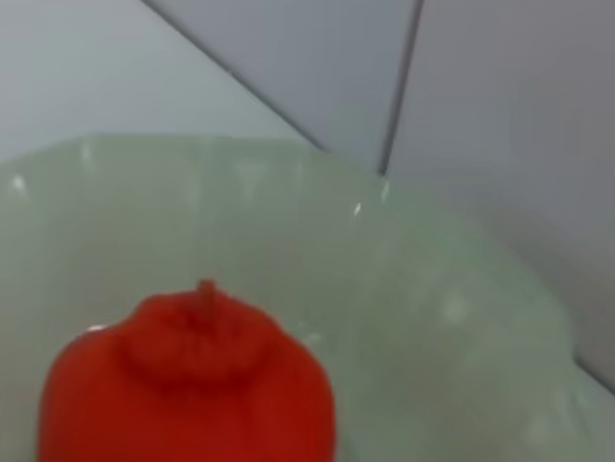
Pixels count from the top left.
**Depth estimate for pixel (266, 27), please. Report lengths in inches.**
It's 21.8 inches away.

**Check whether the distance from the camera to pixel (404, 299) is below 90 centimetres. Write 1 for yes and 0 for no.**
1

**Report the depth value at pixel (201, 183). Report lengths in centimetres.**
The depth is 43.8 centimetres.

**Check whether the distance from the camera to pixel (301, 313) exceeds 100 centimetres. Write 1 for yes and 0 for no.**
0

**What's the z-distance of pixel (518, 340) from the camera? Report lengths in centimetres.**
The depth is 39.6 centimetres.

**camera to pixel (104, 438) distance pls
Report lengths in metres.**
Estimated at 0.339 metres.

